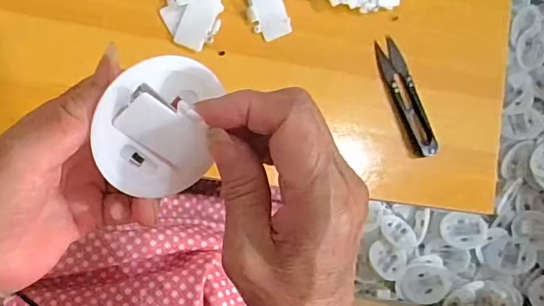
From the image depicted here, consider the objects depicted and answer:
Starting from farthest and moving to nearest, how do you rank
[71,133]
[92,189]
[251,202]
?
[92,189]
[251,202]
[71,133]

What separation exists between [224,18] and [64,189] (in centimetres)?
20.8

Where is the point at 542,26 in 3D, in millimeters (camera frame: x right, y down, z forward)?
(400, -189, 907)

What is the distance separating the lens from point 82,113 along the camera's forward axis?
19.7cm

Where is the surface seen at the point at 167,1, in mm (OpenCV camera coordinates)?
(-83, -115, 372)

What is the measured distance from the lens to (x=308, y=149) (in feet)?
0.655

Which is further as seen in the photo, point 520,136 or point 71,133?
point 520,136

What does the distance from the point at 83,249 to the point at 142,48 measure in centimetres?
15.9

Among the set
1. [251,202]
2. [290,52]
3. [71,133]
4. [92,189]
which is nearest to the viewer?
[71,133]

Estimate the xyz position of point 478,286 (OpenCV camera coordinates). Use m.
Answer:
(0.316, 0.219, 0.848)

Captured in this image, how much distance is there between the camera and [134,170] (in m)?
0.220

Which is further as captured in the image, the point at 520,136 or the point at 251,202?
the point at 520,136

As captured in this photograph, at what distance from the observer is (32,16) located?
331mm

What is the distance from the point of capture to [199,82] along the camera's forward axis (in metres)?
0.220

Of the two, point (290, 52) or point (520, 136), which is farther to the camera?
point (520, 136)

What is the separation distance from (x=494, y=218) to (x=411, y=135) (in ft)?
1.804

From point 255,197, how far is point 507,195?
2.588 feet

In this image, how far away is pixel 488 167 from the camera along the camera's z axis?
1.546 feet

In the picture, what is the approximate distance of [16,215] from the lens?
0.614 ft

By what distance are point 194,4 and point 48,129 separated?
0.213 m

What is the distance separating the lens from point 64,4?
1.121ft

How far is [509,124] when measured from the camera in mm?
896

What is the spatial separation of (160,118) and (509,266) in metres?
0.824
